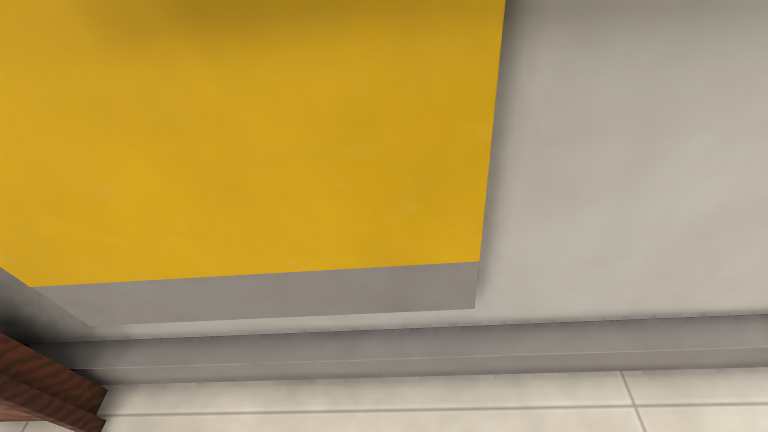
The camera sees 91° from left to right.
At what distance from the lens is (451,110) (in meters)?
0.341

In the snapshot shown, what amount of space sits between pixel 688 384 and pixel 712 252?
0.989 ft

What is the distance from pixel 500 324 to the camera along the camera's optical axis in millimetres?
716

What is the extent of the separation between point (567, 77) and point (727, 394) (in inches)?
27.42

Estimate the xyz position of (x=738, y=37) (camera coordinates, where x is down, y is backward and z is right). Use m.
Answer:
(-0.155, -0.329, 0.307)

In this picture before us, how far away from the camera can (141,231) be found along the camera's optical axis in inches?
18.63

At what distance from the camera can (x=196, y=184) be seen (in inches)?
16.26

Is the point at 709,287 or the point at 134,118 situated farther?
the point at 709,287

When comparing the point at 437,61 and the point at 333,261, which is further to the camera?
the point at 333,261

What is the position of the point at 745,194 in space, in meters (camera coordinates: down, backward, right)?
(-0.026, -0.463, 0.441)

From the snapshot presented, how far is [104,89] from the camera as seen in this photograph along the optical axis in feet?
1.090

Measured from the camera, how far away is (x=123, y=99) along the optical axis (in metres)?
0.339

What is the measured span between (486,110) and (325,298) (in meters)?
0.378

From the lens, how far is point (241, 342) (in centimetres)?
75.7

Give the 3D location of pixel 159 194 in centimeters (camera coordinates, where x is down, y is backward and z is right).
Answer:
(-2.4, -42.5, -25.2)

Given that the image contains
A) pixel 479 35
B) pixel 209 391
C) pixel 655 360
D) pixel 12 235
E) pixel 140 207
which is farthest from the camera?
pixel 209 391

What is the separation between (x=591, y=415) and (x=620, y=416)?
0.048 metres

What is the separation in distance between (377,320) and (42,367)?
0.608 metres

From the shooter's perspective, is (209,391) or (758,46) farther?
(209,391)

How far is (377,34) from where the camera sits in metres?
0.294

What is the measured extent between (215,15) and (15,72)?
0.629ft

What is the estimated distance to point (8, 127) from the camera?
14.30 inches

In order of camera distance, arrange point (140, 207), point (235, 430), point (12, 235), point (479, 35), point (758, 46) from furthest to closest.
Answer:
point (235, 430) > point (12, 235) > point (140, 207) > point (758, 46) > point (479, 35)
